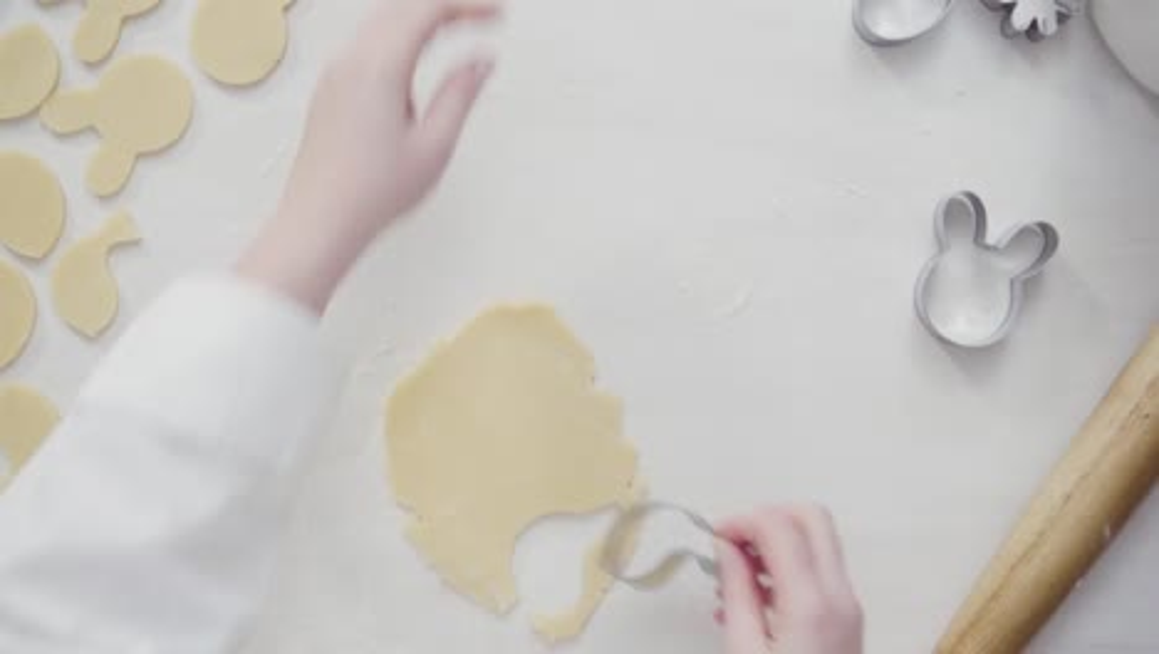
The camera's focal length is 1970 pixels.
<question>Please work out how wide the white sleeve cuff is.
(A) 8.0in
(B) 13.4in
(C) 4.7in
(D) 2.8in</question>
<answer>C</answer>
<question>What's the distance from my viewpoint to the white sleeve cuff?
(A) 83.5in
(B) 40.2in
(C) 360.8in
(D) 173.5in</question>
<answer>B</answer>
